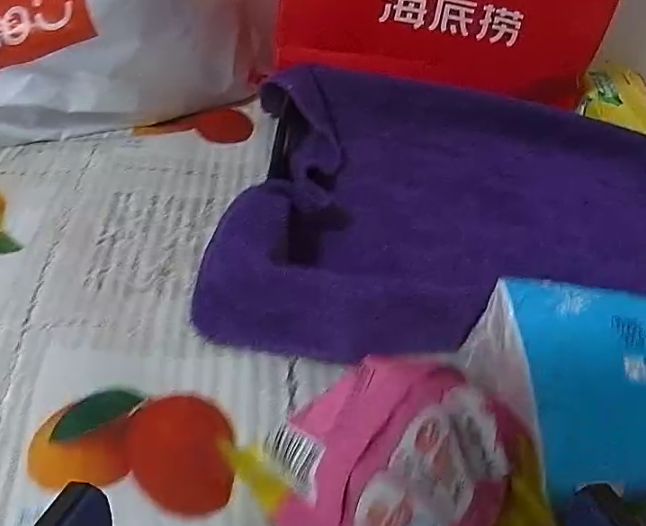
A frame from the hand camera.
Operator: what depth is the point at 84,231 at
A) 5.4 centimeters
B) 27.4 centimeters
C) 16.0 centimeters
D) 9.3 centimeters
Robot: B)
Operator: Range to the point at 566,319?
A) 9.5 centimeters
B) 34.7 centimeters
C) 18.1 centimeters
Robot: C)
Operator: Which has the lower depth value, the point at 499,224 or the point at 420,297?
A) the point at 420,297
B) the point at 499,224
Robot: A)
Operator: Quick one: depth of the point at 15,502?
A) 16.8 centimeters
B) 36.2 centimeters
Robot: A)
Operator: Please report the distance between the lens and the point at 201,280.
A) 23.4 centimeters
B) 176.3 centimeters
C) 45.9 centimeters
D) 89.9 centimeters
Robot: A)
